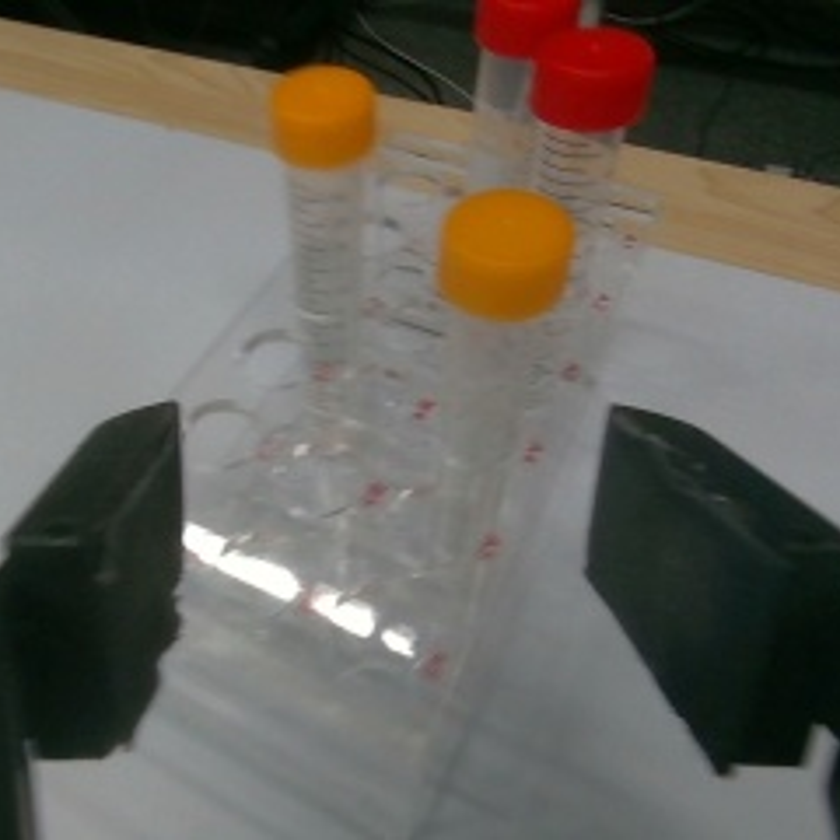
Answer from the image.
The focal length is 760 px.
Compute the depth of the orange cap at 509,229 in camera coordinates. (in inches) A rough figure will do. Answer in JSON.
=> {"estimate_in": 5}
